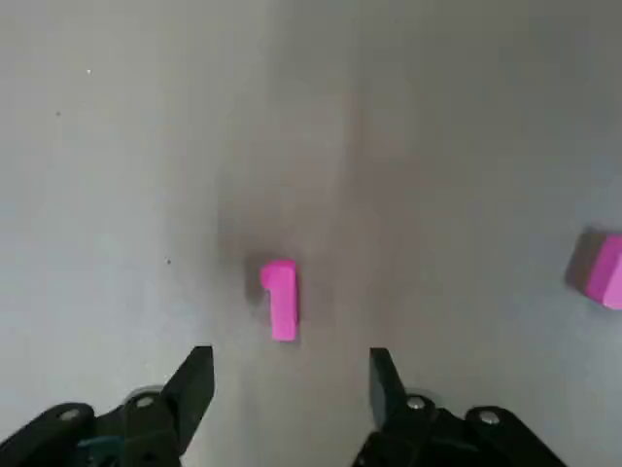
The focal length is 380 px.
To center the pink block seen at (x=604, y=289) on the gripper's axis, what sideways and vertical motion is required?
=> Move 14.3 centimeters right and 2.5 centimeters up.
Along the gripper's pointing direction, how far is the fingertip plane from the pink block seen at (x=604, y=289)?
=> Approximately 2.4 centimeters.
